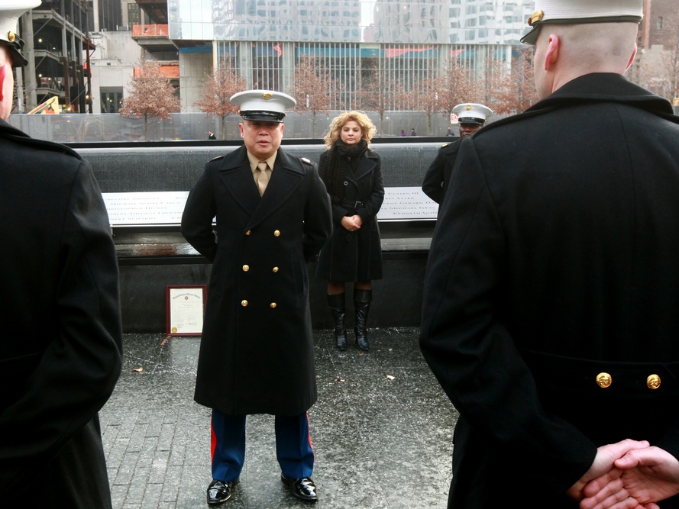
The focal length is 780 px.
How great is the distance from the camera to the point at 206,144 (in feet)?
33.2

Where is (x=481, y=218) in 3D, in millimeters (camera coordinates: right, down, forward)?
(334, -84, 1827)

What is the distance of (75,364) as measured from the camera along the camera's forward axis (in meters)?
1.98

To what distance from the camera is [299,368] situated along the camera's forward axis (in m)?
4.04

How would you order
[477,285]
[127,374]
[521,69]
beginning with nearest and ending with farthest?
[477,285]
[127,374]
[521,69]

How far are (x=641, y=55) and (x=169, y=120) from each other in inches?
1877

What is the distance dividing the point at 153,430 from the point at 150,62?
57.3m

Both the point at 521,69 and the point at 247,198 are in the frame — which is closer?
the point at 247,198

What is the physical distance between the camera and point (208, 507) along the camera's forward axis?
390cm

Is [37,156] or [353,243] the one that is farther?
[353,243]

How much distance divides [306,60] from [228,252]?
63516mm

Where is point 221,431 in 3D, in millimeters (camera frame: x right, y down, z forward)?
(-612, 917, 4028)

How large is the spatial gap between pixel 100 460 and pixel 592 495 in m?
1.37

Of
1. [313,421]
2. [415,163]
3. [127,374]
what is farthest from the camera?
[415,163]

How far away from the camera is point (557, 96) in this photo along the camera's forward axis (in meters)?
1.90

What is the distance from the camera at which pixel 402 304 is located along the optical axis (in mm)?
7476

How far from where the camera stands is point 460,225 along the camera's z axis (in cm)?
185

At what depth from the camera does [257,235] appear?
161 inches

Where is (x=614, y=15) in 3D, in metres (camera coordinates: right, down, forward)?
(0.65, -0.56, 1.82)

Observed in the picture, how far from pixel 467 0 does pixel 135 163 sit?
2762 inches

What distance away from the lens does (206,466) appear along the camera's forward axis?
438 centimetres

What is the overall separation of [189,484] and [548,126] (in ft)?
9.91

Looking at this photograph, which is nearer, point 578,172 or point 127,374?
point 578,172
